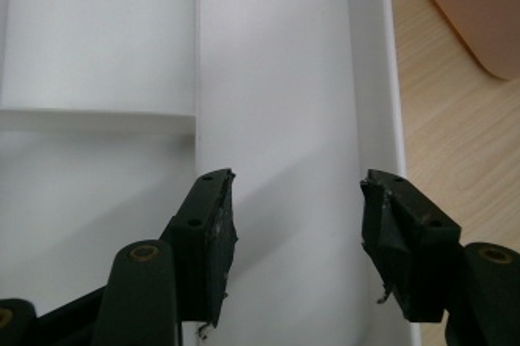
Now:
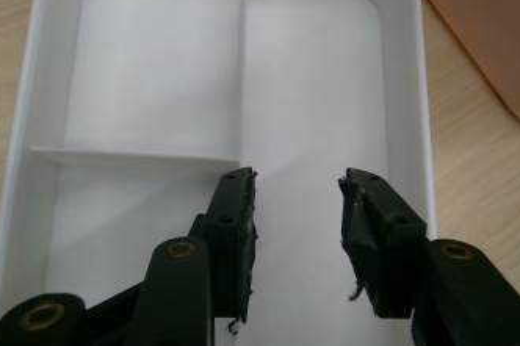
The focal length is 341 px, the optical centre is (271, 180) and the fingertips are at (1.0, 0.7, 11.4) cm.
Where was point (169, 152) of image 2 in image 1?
[123, 112]
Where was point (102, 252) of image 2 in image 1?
[52, 227]
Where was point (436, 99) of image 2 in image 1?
[404, 53]
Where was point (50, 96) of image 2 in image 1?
out of view
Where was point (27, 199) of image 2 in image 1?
out of view
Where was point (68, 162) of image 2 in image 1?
[7, 122]
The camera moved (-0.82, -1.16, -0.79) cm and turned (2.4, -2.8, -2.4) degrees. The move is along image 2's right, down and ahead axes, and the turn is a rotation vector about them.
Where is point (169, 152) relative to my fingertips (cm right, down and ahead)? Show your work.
In image 1: (123, 112)
Lens distortion: small
Corrected for the turn = (123, 112) rotated by (-2.4, 2.8, 2.4) degrees = (146, 122)
Parallax in y = 122 - 152 = -30 px
Pixels from centre = 122 - 180 = -58 px
Depth = (focal length × move down - pixels from centre × move ahead) / parallax = (341 × (-1.16) - (-58) × (-0.79)) / (-30) = (-395.56 - 45.82) / (-30) = -441.38 / (-30) = 14.7 cm
Right of the camera = (x - centre x) × depth / focal length = (169 - 271) × 14.7 / 341 = -4.4 cm
Down from the camera = (y - centre y) × depth / focal length = (152 - 180) × 14.7 / 341 = -1.2 cm
Offset = (right, down, depth) - fingertips = (-4.4, -1.2, 14.7) - (1.0, 0.7, 11.4) = (-5.4, -1.9, 3.3) cm
Between the fingers? no
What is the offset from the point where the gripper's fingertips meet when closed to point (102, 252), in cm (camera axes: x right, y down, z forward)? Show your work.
In image 1: (52, 227)
Lens distortion: small
Corrected for the turn = (52, 227) rotated by (-2.4, 2.8, 2.4) degrees = (72, 231)
Parallax in x = 72 - 102 = -30 px
Pixels from centre = 72 - 271 = -199 px
Depth = (focal length × move right - pixels from centre × move ahead) / parallax = (341 × (-0.82) - (-199) × (-0.79)) / (-30) = (-279.62 - 157.21) / (-30) = -436.83 / (-30) = 14.6 cm
Right of the camera = (x - centre x) × depth / focal length = (102 - 271) × 14.6 / 341 = -7.2 cm
Down from the camera = (y - centre y) × depth / focal length = (252 - 180) × 14.6 / 341 = 3.1 cm
Offset = (right, down, depth) - fingertips = (-7.2, 3.1, 14.6) - (1.0, 0.7, 11.4) = (-8.2, 2.4, 3.2) cm
Between the fingers? no
